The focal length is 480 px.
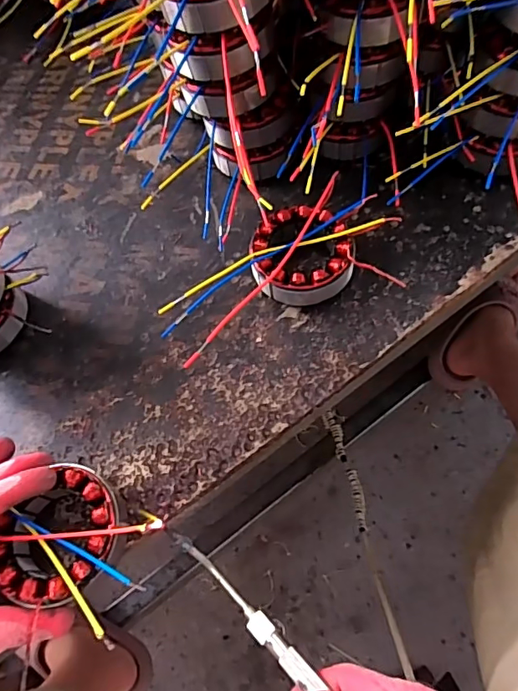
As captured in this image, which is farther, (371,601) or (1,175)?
(371,601)

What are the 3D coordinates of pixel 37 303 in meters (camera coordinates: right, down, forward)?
(-0.203, -0.039, 0.438)

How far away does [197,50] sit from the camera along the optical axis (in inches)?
14.01

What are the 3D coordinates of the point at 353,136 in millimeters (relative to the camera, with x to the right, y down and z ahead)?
(89, -198, 450)

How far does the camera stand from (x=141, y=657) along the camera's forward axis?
0.664 meters

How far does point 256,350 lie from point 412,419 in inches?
23.44

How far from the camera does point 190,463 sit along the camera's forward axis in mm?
367

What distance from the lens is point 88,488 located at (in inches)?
12.98

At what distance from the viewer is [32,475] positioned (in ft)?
1.047

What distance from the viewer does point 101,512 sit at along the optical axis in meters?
0.322

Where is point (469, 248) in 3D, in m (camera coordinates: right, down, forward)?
(0.186, -0.085, 0.423)

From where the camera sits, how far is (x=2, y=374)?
1.356ft

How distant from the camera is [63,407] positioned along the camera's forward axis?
1.302 ft

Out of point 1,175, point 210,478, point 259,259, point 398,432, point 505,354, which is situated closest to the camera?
point 210,478

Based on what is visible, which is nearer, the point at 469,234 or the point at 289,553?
the point at 469,234

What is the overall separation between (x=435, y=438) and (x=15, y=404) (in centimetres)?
73.4

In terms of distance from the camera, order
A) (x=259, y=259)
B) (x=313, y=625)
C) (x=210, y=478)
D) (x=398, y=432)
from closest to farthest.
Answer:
1. (x=210, y=478)
2. (x=259, y=259)
3. (x=313, y=625)
4. (x=398, y=432)

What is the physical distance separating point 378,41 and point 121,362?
0.326 meters

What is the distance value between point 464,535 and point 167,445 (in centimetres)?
64.5

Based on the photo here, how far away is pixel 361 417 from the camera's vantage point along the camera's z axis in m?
0.790

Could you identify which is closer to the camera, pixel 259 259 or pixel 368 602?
pixel 259 259

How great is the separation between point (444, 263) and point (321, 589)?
2.039 feet
